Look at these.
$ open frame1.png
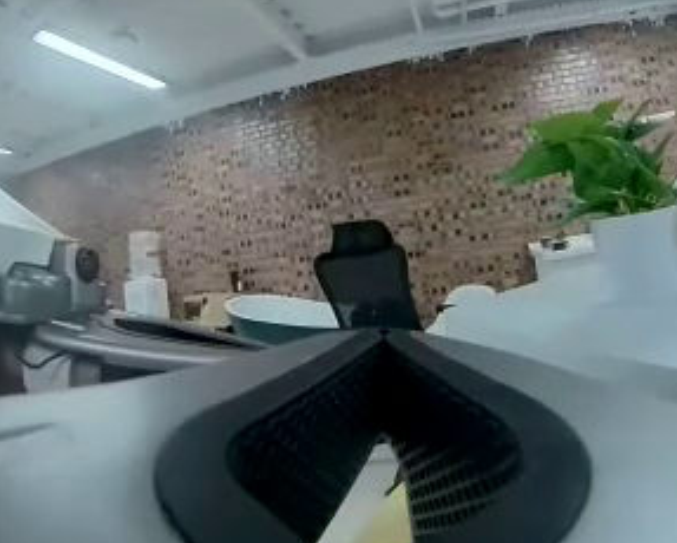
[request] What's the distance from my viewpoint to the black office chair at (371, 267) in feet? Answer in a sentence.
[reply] I'd estimate 5.9ft.
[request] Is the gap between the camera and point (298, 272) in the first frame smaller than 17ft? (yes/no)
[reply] Yes.
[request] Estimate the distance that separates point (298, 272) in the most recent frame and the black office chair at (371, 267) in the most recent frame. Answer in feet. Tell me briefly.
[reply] Looks like 4.5ft.
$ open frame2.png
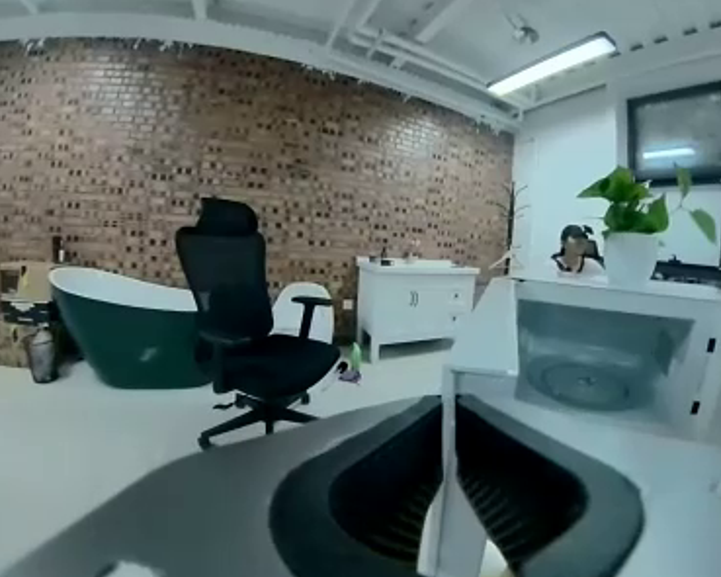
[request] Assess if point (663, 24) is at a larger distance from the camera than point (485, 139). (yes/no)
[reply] No.
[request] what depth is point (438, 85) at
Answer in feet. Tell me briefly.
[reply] Approximately 8.5ft.
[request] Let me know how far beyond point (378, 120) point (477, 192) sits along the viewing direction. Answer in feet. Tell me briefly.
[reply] Approximately 1.5ft.
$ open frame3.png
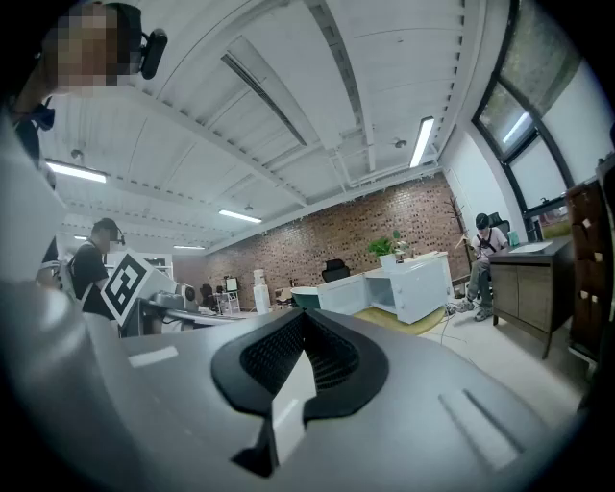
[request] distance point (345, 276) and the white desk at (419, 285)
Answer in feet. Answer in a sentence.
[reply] It comes to 5.9ft.
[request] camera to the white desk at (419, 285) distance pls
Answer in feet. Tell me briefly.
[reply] Roughly 1.8ft from the viewpoint.
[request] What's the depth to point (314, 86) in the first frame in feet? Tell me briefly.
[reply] Roughly 9.5ft.
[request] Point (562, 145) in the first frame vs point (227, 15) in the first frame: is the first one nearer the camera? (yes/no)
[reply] Yes.
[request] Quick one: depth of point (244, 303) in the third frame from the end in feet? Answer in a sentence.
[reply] It's 9.2ft away.
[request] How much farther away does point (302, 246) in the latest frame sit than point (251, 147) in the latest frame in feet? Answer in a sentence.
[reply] Point (302, 246) in the latest frame is 6.3ft farther back.
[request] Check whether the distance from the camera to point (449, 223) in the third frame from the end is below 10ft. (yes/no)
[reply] Yes.
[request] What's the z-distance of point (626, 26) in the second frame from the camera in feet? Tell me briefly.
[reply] 3.7ft or so.
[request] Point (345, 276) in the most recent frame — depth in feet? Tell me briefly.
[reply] 7.6ft, roughly.
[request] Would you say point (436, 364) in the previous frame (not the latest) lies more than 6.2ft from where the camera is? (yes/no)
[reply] Yes.
